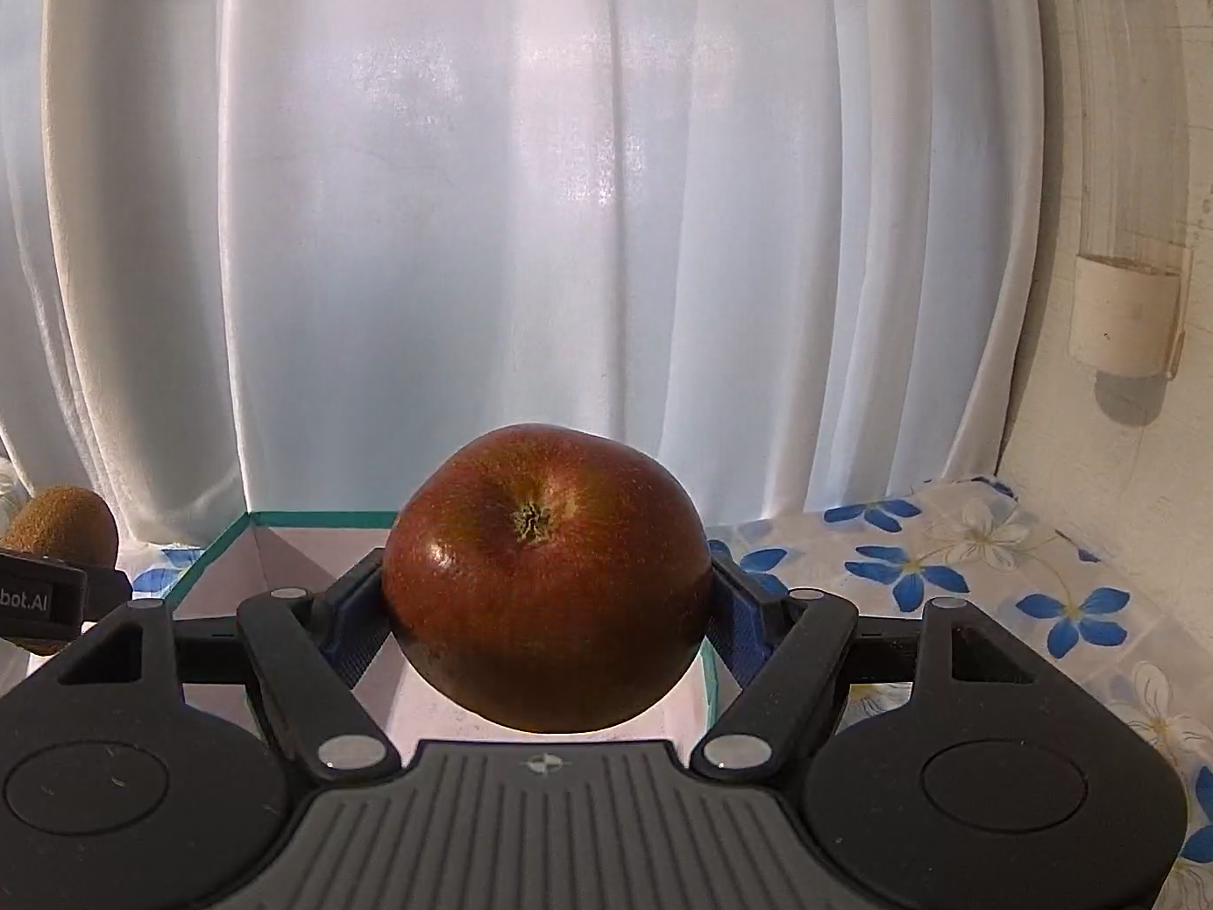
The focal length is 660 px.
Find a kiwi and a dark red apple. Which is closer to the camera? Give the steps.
Kiwi: at (60, 520), depth ≈ 16.9 cm
Dark red apple: at (547, 577), depth ≈ 10.0 cm
Comparison: 10.0 < 16.9
Answer: dark red apple
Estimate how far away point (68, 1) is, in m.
0.319
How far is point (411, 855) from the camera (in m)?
0.043
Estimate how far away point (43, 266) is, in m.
0.428
